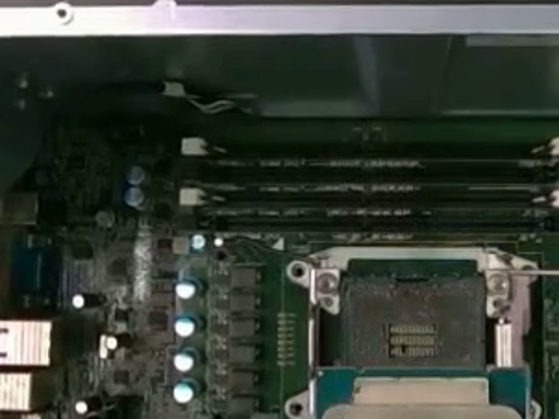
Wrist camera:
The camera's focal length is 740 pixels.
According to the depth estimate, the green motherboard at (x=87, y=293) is 31.6 centimetres from the camera.
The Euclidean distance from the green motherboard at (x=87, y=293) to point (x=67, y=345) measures 2.2 centimetres.
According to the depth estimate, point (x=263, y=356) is 30.6 centimetres from the camera.
